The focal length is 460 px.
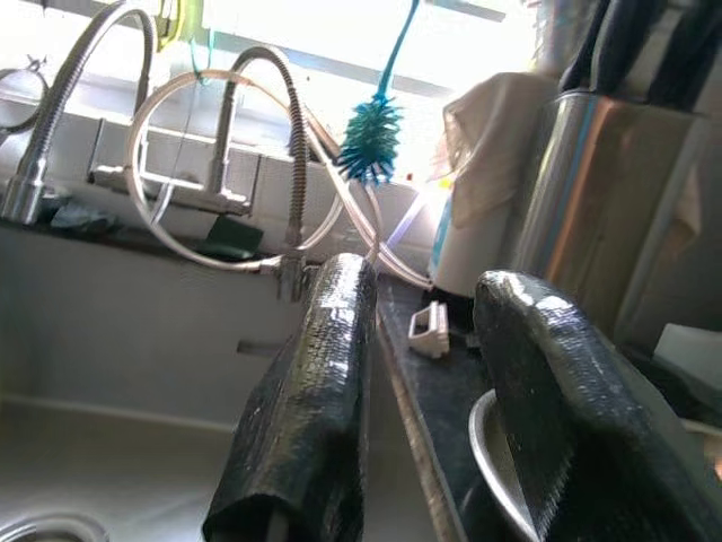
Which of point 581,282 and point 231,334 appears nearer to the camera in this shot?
point 581,282

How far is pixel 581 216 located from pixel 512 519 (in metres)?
0.259

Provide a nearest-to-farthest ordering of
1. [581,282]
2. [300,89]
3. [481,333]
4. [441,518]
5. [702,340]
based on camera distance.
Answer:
[481,333], [441,518], [581,282], [300,89], [702,340]

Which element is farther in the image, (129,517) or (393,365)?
(129,517)

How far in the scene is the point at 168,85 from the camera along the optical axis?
0.499 metres

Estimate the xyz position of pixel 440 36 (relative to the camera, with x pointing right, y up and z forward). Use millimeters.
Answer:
(103, 298, 590)

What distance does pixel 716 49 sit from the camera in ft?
1.148

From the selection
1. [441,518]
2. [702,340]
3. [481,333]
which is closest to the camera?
[481,333]

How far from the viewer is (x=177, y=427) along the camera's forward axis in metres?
0.584

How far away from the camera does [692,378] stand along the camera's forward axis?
1.704 feet

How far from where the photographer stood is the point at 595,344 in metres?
0.064

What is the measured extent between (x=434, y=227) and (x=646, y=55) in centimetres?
29.2

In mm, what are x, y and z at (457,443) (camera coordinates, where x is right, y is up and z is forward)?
(59, -110, 277)

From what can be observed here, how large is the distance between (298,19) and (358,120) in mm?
229

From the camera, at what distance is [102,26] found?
383 mm

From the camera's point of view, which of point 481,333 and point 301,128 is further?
point 301,128

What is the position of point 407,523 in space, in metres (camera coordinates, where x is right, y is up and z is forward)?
(0.026, -0.144, 0.248)

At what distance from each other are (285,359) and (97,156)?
58.9 cm

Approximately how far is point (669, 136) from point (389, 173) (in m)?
0.229

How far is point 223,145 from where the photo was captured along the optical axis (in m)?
0.522

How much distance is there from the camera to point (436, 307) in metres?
0.445

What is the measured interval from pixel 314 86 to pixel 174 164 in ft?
0.662

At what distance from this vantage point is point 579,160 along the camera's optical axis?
364mm
